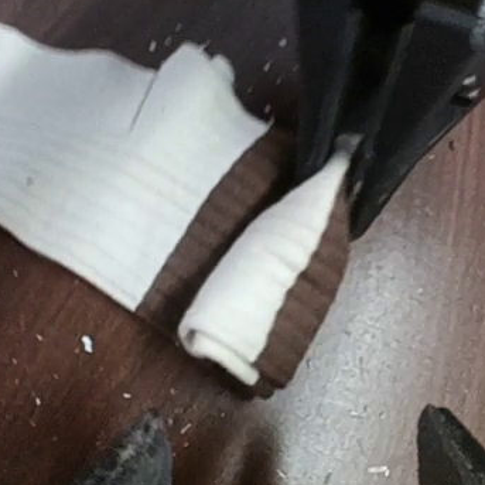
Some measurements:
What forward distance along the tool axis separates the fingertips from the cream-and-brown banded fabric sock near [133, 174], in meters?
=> The cream-and-brown banded fabric sock near [133, 174] is 0.082 m ahead.
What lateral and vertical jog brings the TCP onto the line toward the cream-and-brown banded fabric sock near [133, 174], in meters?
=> That's 0.056 m to the left and 0.025 m up.
